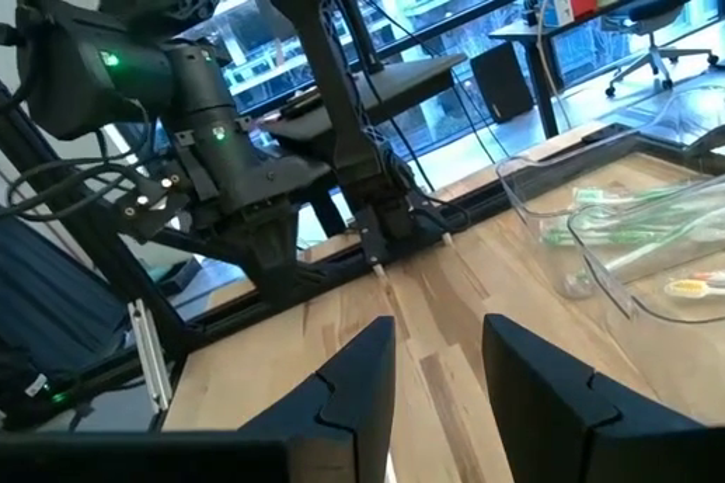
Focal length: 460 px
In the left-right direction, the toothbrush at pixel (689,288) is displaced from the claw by 0.238 m to the right.
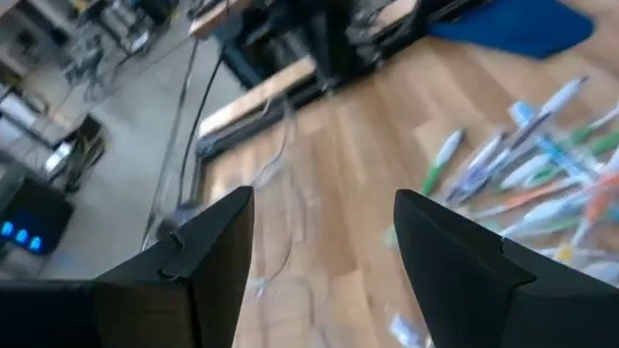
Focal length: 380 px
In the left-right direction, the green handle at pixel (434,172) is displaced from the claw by 0.171 m to the right.
